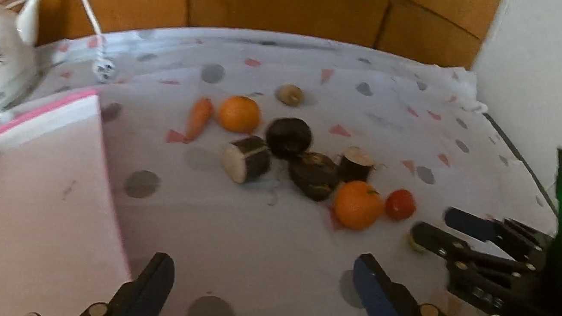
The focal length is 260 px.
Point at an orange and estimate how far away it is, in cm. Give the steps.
Position in the image: (357, 208)
Edges: (340, 221), (373, 188)
Apparent size = sqrt((373 - 340)^2 + (221 - 188)^2) = 47 px
Physical size: about 3.7 cm
Distance = focal length * physical size / apparent size = 260 * 3.7 / 47 = 20.5 cm
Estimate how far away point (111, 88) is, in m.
0.267
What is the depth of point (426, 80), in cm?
49.1
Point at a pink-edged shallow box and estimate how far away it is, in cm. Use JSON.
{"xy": [62, 256], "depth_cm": 14.4}
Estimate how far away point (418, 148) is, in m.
0.310
